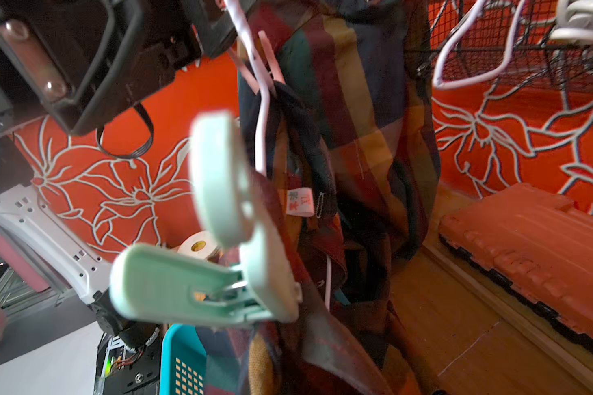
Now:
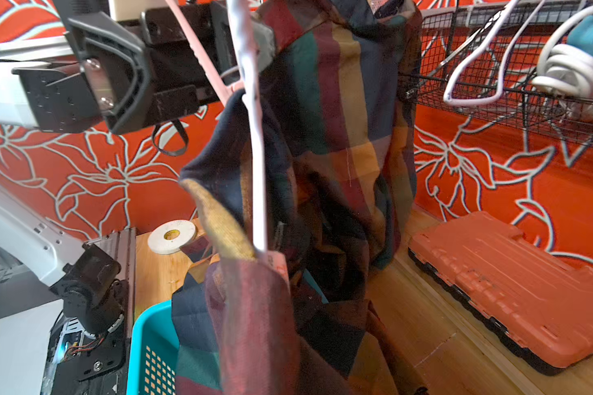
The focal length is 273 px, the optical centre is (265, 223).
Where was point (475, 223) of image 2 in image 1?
[514, 197]
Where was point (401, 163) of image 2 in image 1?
[421, 144]
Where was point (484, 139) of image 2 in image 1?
[515, 104]
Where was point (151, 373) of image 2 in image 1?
[182, 384]
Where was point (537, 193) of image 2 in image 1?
[586, 154]
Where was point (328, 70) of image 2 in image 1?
[324, 64]
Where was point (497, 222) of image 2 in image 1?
[541, 193]
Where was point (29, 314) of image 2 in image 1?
[81, 333]
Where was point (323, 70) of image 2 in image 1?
[319, 65]
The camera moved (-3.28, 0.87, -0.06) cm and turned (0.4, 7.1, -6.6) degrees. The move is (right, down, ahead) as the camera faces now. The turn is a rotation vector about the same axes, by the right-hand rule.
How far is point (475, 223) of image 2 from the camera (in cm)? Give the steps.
Same point in image 1: (514, 197)
Lens distortion: small
Without the rotation = (514, 197) rotated by (-0.4, -7.1, 6.6) degrees = (459, 226)
Parallax in x = 459 - 475 = -16 px
Pixels from centre = 459 - 265 = 194 px
Depth = (focal length · move right - pixels from centre · move ahead) / parallax = (273 · (-3.28) - 194 · (-0.06)) / (-16) = (-895.44 - (-11.64)) / (-16) = -883.8 / (-16) = 55.2 cm
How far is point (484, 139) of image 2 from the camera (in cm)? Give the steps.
Same point in image 1: (515, 104)
Lens distortion: small, but non-square pixels can throw off triangulation
Depth ≈ 55.4 cm
